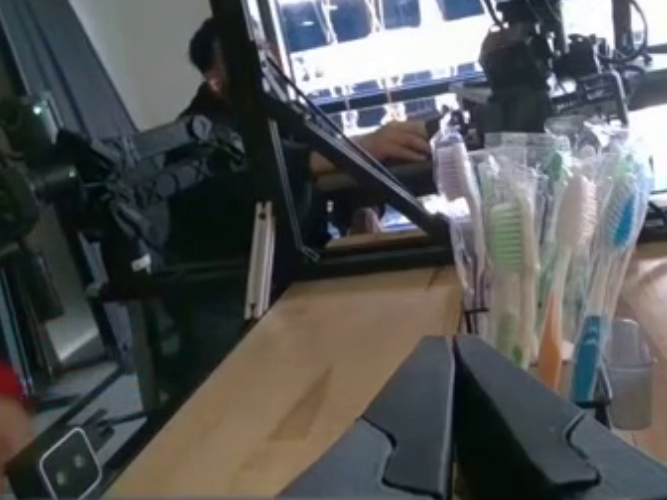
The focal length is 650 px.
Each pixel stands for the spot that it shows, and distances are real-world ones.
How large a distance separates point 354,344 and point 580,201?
0.386m

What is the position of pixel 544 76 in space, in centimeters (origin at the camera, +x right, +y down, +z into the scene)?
(18.5, -15.2, 54.4)

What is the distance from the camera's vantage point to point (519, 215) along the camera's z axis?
0.233m

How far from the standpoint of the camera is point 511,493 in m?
0.069

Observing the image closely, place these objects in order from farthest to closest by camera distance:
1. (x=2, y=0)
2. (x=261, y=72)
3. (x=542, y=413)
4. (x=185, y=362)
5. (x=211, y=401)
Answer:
1. (x=2, y=0)
2. (x=185, y=362)
3. (x=261, y=72)
4. (x=211, y=401)
5. (x=542, y=413)

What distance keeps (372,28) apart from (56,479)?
342.1cm

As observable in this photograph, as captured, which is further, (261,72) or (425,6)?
(425,6)

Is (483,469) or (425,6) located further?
(425,6)

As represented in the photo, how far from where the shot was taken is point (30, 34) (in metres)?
2.480

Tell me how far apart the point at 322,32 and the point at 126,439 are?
3.389m

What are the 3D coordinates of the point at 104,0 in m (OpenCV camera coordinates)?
(-1.051, -1.157, 3.086)

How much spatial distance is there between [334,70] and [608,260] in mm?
3564

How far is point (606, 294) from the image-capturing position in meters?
0.266

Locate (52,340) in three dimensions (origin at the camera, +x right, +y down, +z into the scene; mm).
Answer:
(-1176, 382, 2844)

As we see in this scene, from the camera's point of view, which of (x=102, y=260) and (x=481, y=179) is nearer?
(x=481, y=179)

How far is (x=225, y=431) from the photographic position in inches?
19.68

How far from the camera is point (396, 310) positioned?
25.86 inches

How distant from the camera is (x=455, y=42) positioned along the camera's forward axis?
11.337 ft

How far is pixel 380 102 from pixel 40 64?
177.7cm

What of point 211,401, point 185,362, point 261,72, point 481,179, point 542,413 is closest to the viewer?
point 542,413

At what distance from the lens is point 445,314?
621 mm

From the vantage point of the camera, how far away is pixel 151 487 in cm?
45.2

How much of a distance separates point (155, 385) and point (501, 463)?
1570mm
